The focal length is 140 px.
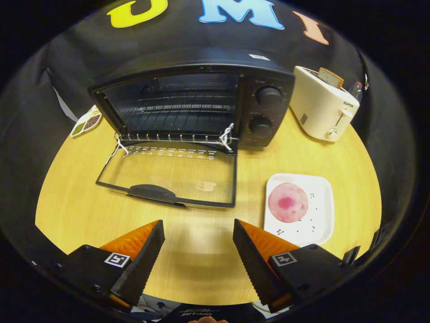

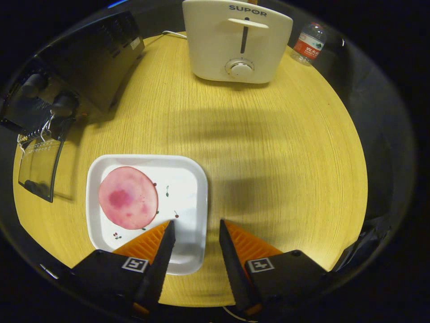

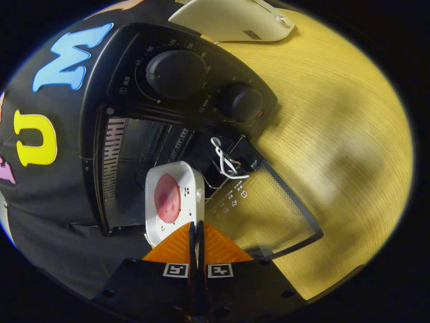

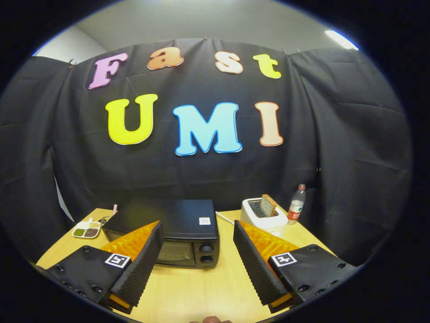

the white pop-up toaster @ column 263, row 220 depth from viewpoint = 40.9 cm
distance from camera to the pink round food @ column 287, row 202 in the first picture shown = 19.2 cm
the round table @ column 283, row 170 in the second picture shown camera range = 16.5 cm
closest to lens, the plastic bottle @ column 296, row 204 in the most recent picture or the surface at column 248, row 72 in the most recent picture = The plastic bottle @ column 296, row 204 in the most recent picture
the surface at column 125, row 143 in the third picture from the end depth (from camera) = 16.6 cm
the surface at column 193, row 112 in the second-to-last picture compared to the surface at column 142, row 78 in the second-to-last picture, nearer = The surface at column 142, row 78 in the second-to-last picture
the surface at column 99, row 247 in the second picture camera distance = 10.6 cm
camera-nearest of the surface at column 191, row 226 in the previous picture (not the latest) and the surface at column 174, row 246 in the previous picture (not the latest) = The surface at column 174, row 246 in the previous picture (not the latest)
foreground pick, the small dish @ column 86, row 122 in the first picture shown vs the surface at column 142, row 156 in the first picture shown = The surface at column 142, row 156 in the first picture shown
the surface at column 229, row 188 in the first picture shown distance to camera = 21.2 cm
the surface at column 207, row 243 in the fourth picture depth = 27.3 cm
